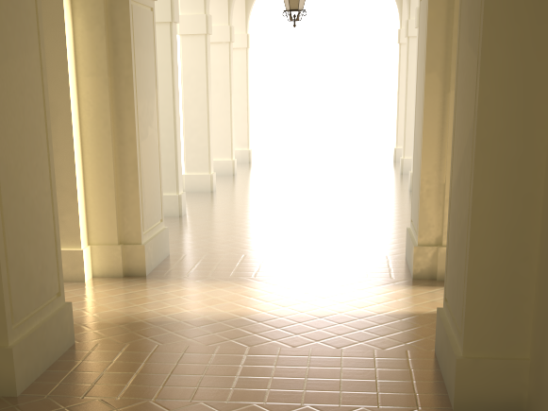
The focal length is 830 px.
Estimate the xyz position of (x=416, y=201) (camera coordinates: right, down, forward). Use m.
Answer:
(1.86, -0.03, 11.09)

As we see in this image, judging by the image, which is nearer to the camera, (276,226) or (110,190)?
(110,190)

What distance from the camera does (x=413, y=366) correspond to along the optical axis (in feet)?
23.9

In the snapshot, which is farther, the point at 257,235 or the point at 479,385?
the point at 257,235

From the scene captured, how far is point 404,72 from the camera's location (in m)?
26.8

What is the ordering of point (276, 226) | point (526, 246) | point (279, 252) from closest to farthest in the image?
point (526, 246) < point (279, 252) < point (276, 226)

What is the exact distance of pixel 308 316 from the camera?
8.92 metres

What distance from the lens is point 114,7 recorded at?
10.6 meters

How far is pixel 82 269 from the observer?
10.6 metres

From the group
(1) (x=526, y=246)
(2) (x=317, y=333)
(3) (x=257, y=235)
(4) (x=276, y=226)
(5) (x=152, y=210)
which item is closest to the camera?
(1) (x=526, y=246)

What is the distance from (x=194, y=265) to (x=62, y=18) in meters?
3.66

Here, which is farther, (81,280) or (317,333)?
(81,280)

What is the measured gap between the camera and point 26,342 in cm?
680

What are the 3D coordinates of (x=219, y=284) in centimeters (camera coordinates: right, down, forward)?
(-69, 100, 1046)

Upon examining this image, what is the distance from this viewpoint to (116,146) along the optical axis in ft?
35.6

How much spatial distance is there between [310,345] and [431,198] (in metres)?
3.42

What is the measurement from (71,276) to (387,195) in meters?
9.85

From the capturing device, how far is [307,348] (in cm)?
782

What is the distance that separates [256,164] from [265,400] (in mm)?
20568

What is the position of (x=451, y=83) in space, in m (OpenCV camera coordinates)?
(2.10, -1.41, 10.27)

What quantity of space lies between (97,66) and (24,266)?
4.29m

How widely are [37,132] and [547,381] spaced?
468cm

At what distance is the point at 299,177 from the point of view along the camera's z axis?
905 inches
